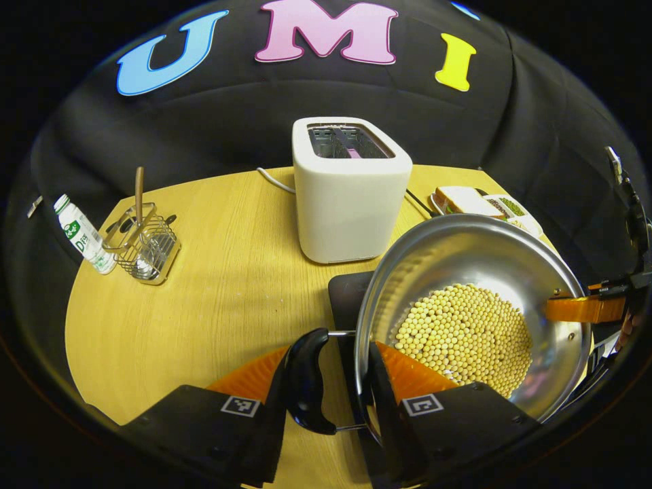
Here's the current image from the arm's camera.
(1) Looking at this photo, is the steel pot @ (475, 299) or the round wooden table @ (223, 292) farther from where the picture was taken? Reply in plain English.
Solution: The round wooden table is the farther one.
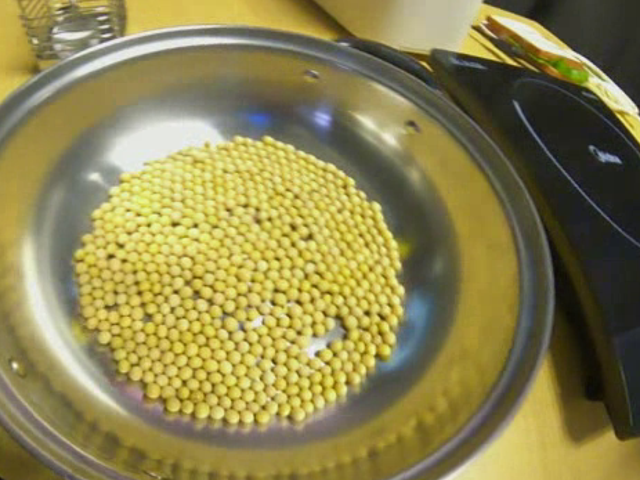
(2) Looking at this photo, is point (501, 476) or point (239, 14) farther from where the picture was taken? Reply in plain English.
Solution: Point (239, 14) is the farther one.
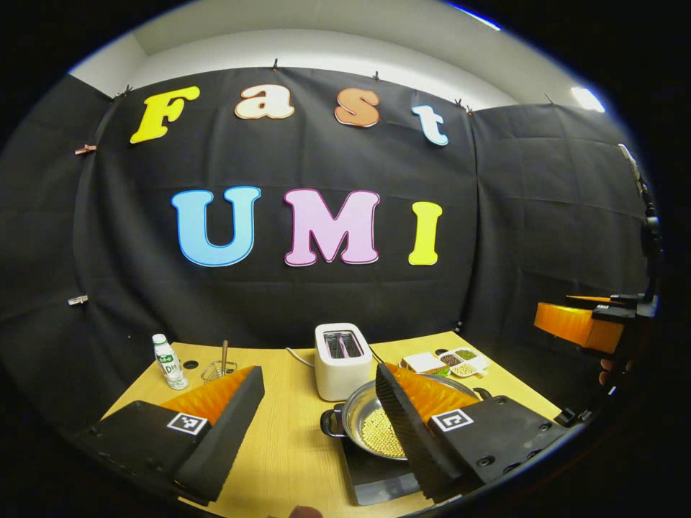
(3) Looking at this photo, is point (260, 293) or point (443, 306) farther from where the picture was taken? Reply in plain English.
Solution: Point (443, 306) is the farther one.
